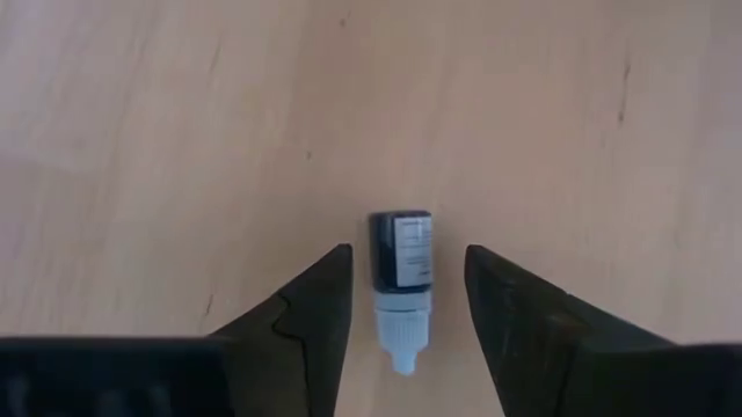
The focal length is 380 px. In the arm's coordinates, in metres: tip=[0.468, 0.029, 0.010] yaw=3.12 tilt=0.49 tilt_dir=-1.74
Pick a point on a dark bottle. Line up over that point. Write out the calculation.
Dark bottle: at (399, 261)
Going straight down, the gripper lands at: (406, 272)
Offset right in the image ≈ -0.002 m
Offset up in the image ≈ 0.004 m
Image right, in the arm's axes = (cos(yaw), sin(yaw)) = (cos(3.12), sin(3.12)) = (-1.000, 0.022)
Image up, in the arm's axes = (-sin(yaw), cos(yaw)) = (-0.022, -1.000)
Move = offset right × image right + offset up × image up = -0.002 × (-1.000, 0.022) + 0.004 × (-0.022, -1.000) = (0.002, -0.004) m
Target = tip + move = (0.468, 0.029) + (0.002, -0.004) = (0.470, 0.025) m
Distance to move = √(0.002² + (-0.004)²) = 0.004 m
Lined up before moving (within 0.02 m)? 0.004 < 0.02, so yes
